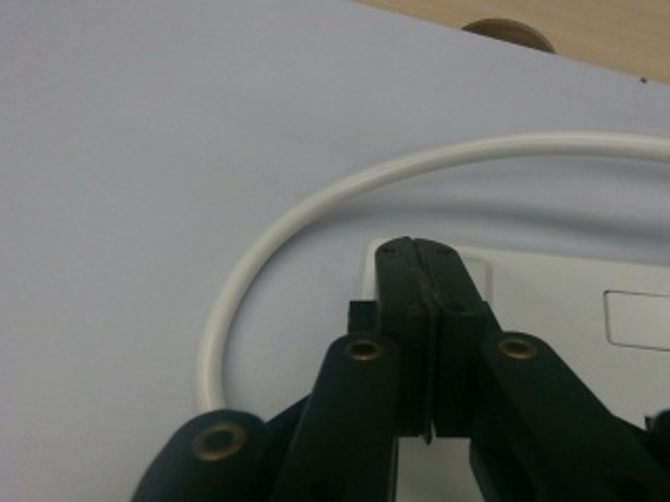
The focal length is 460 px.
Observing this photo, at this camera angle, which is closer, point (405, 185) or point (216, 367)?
point (216, 367)

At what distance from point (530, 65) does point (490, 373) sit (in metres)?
0.150

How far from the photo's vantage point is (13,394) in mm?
139

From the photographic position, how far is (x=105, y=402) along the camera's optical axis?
135mm

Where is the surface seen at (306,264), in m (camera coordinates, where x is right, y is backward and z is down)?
(-0.009, -0.147, 0.004)

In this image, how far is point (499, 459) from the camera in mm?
65

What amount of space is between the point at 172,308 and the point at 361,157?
80mm

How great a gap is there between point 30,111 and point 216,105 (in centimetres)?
7.1

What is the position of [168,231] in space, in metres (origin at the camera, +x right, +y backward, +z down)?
(-0.055, -0.156, -0.007)

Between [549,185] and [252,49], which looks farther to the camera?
[252,49]

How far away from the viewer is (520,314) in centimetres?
11.0

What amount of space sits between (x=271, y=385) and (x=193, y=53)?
0.446 ft

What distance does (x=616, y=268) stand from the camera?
0.369 ft

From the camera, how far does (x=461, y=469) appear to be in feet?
0.266

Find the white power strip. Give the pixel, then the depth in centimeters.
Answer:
(664, 323), 10.6 centimeters

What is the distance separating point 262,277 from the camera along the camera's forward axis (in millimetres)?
146

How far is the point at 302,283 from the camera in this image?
0.145m

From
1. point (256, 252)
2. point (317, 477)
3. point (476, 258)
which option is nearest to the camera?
point (317, 477)
